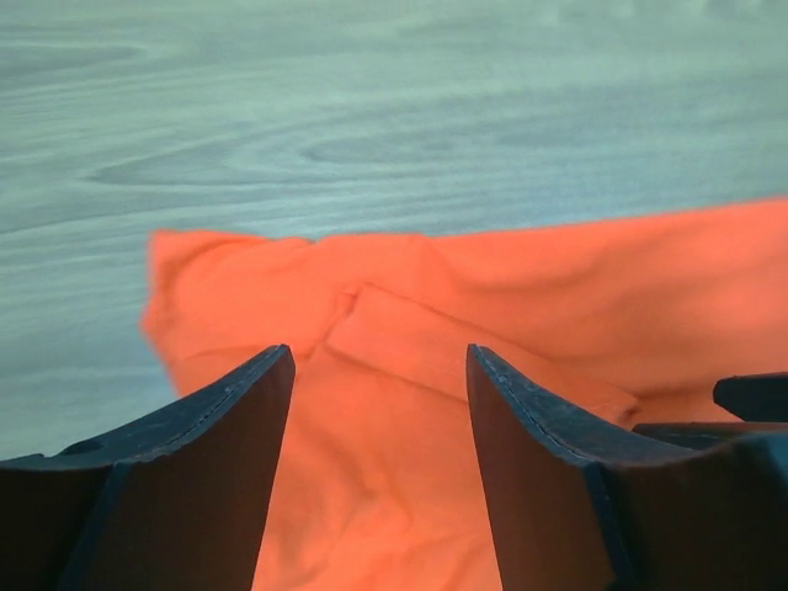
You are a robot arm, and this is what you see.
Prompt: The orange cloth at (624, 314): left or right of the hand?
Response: right

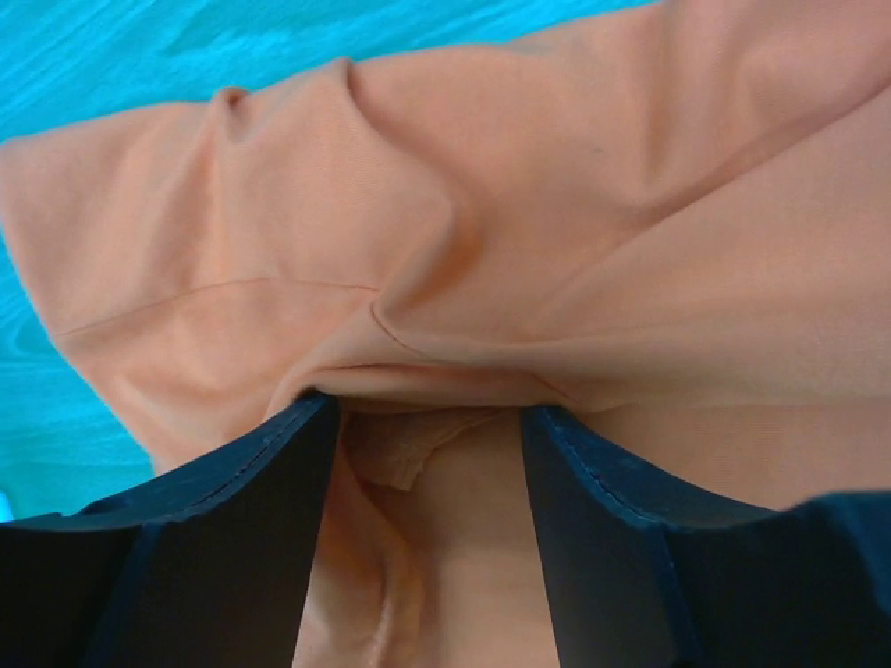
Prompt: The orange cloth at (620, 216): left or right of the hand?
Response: right

